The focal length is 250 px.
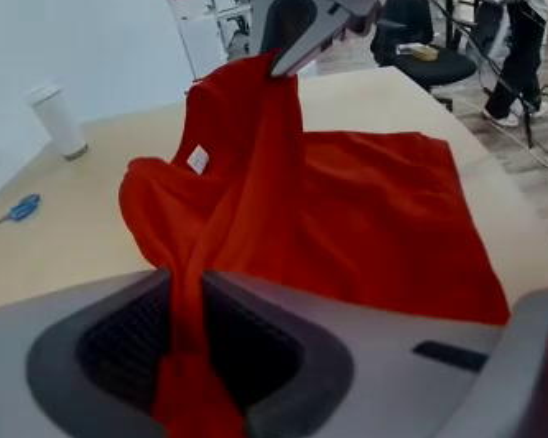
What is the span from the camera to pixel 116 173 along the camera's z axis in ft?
1.283

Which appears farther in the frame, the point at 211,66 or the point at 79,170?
the point at 211,66

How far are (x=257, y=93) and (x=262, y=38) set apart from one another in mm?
63

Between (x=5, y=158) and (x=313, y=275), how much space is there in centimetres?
75.9

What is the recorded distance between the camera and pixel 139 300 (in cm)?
8.1

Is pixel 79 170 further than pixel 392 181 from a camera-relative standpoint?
Yes

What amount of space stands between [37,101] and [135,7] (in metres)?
1.201

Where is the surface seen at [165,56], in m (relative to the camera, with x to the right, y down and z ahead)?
(-0.682, -1.100, 1.334)

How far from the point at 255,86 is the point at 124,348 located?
227 millimetres

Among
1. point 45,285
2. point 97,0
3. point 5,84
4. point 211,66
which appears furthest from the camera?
point 211,66

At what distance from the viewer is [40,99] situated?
1.026 feet

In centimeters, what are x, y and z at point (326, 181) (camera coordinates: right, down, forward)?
(6.4, -4.2, 31.1)

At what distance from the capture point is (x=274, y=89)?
22.5 centimetres

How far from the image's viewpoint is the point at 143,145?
1.467 feet

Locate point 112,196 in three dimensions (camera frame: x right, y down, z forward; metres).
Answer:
(-0.258, -0.026, 0.349)

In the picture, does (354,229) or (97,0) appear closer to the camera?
(354,229)

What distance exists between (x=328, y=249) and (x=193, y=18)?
2.156m

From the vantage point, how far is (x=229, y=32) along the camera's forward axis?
3.514 meters

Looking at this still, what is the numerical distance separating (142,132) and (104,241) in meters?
0.317

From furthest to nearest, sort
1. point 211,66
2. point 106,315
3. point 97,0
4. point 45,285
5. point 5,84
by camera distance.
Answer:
1. point 211,66
2. point 97,0
3. point 5,84
4. point 45,285
5. point 106,315

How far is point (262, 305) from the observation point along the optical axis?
0.089 m

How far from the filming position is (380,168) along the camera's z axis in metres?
0.324

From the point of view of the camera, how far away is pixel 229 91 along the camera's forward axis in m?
0.204
